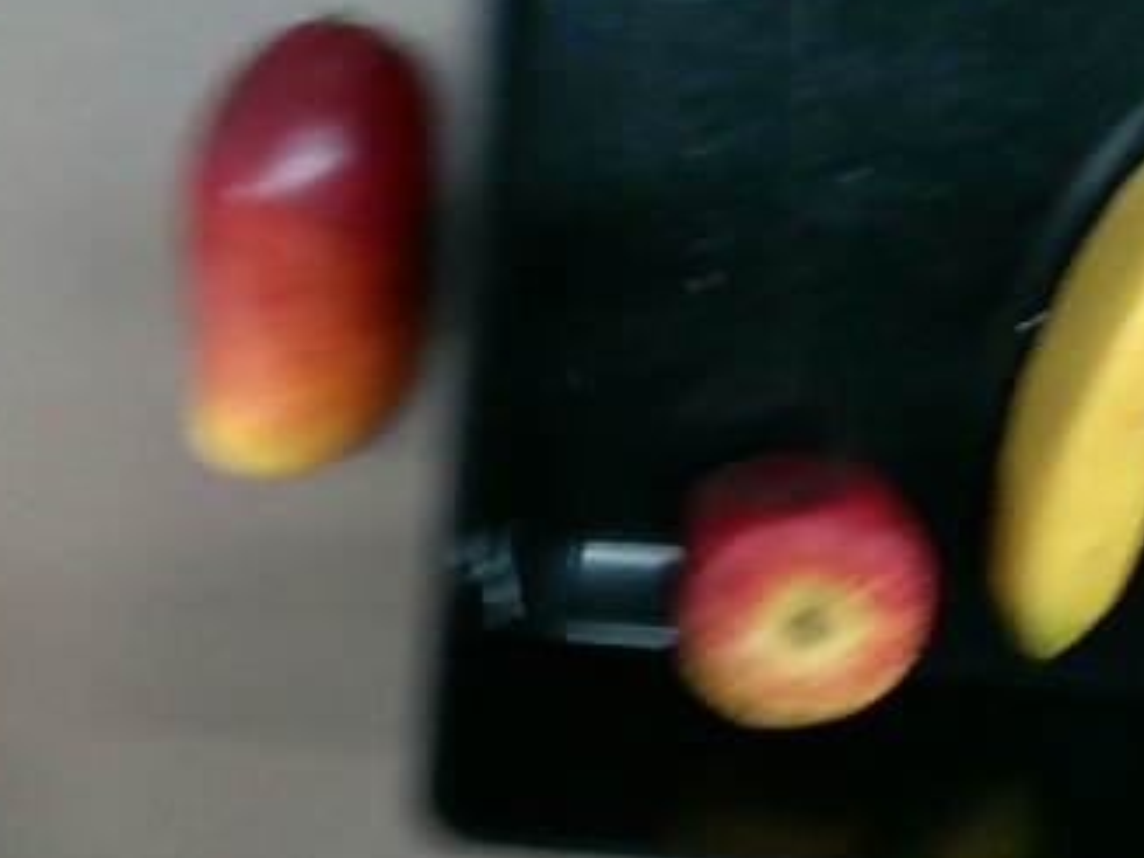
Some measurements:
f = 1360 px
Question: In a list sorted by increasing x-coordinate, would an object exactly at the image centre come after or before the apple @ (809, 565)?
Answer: Before.

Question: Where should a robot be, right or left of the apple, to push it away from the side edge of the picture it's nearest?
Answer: Right.

